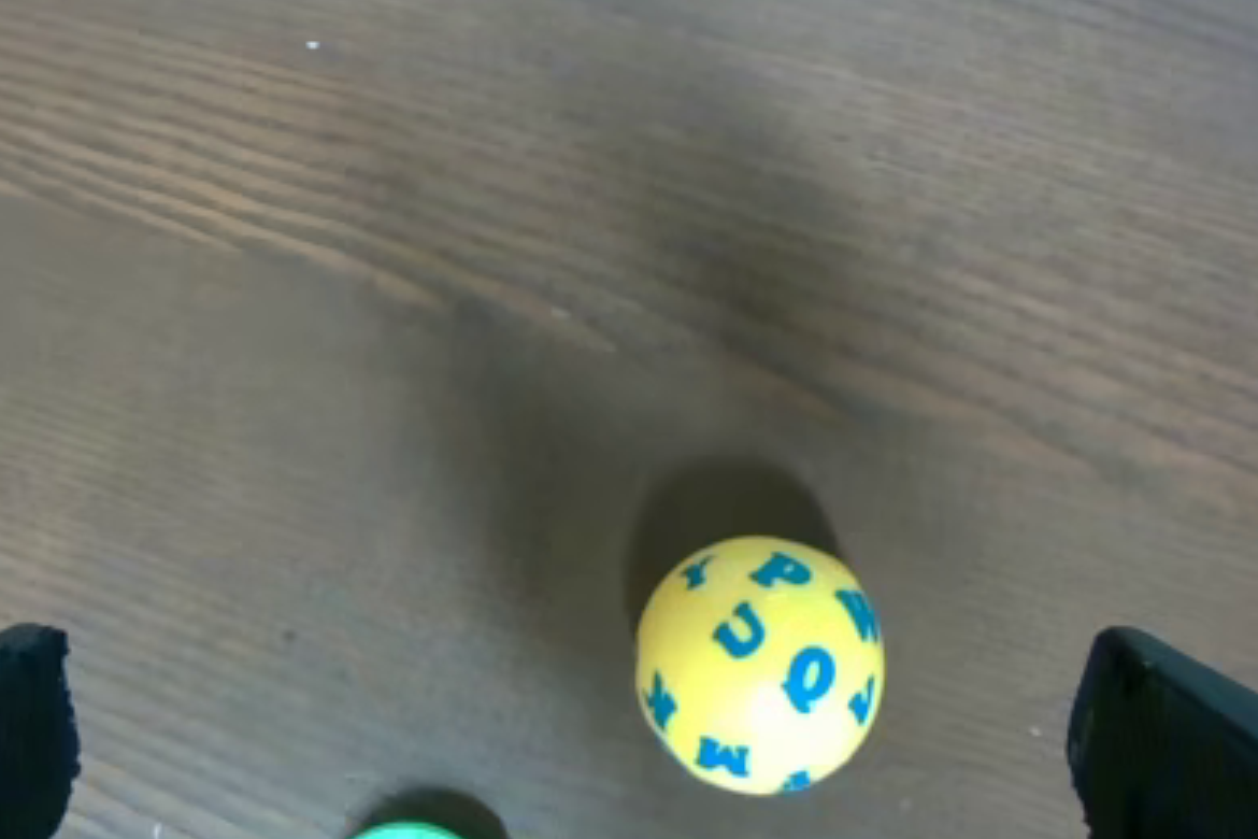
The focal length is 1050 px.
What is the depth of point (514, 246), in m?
0.37
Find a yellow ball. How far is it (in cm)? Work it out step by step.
Pixel: (756, 630)
Edges: (759, 537), (759, 792)
Span in the image = 792 - 537 = 255 px
True span ≈ 6.2 cm
Distance from the camera = focal length × true span / span in the image = 1050 × 6.2 / 255 = 25.5 cm
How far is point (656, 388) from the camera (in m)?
0.35
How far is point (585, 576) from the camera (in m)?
0.32
